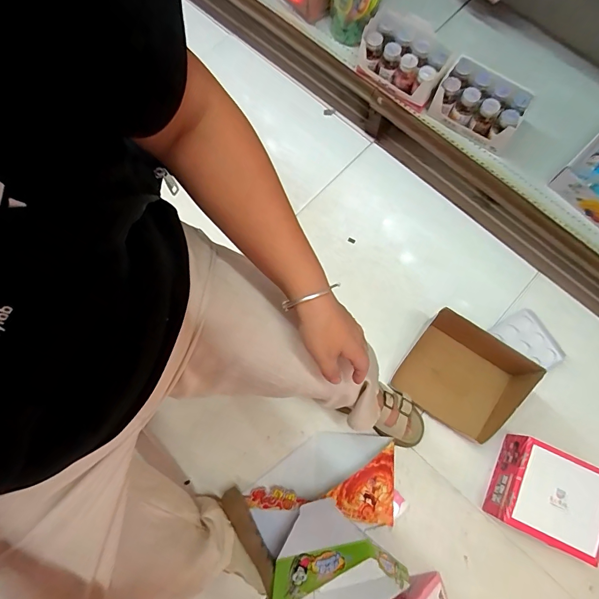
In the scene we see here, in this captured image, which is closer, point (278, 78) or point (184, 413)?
point (184, 413)

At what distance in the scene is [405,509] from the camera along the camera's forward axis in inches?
33.58

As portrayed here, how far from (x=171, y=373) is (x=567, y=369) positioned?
3.174 ft

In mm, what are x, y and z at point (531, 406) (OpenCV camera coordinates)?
(572, 266, 892)

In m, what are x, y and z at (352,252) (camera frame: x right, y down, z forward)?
(0.147, -0.125, 1.031)

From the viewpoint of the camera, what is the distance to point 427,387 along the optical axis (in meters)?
0.907

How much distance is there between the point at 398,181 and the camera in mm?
1119

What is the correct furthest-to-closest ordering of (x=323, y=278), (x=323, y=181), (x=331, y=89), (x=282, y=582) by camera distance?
(x=323, y=181), (x=331, y=89), (x=282, y=582), (x=323, y=278)

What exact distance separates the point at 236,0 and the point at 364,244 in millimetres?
768

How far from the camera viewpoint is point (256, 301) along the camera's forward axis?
0.456 metres

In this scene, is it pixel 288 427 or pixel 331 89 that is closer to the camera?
pixel 288 427

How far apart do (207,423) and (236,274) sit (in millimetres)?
562

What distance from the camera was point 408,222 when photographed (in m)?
1.113

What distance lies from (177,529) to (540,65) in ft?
4.271

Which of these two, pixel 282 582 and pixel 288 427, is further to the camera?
pixel 288 427

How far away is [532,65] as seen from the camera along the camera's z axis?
37.13 inches

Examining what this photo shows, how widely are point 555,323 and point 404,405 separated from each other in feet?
1.530

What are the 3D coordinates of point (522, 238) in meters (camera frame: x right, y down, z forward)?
(0.595, -0.159, 0.992)

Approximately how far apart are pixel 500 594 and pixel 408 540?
0.705 feet

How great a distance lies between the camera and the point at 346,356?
390 millimetres

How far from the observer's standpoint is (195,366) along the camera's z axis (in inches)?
18.43

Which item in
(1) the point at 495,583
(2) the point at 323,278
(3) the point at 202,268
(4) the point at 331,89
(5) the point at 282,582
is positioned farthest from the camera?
(4) the point at 331,89

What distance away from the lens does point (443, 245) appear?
1.071m
